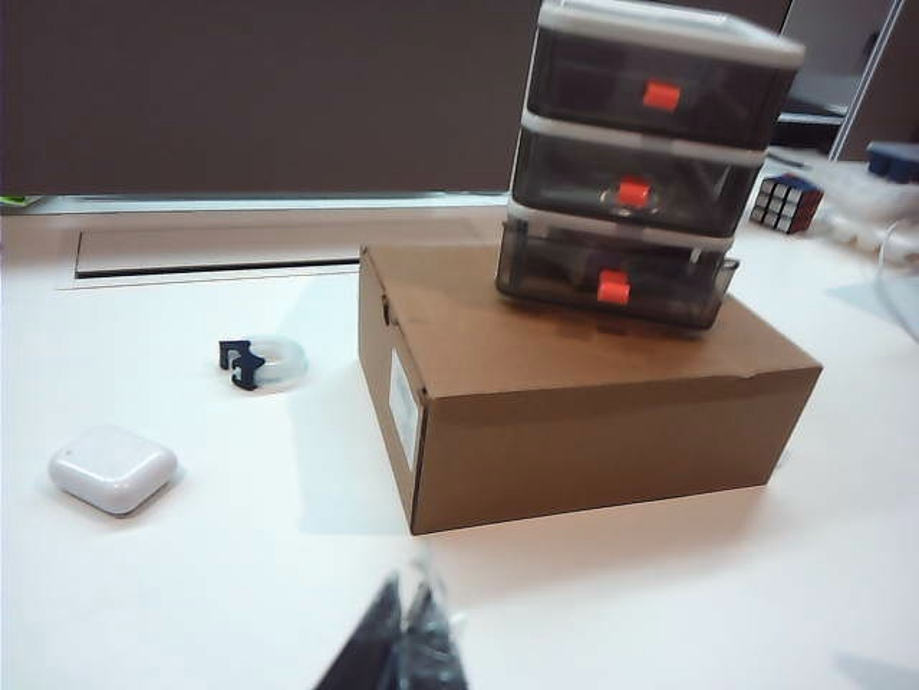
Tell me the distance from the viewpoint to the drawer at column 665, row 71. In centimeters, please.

Relative to the camera, the drawer at column 665, row 71 sits at a depth of 32.5 cm.

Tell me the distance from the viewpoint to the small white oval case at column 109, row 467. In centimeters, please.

Relative to the camera, the small white oval case at column 109, row 467 sits at a depth of 33.0 cm.

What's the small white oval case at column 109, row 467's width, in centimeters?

For the small white oval case at column 109, row 467, the width is 5.2 cm.

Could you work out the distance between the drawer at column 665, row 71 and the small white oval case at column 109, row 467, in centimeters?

A straight line from the drawer at column 665, row 71 to the small white oval case at column 109, row 467 would be 34.2 cm long.

